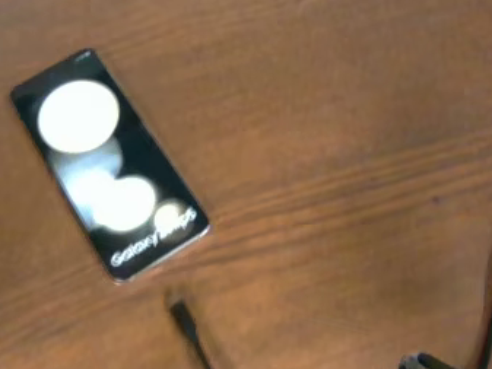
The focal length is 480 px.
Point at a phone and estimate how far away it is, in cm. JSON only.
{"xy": [140, 215], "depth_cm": 29.9}
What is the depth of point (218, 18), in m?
0.353
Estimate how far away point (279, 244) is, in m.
0.292
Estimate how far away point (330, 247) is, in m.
0.289
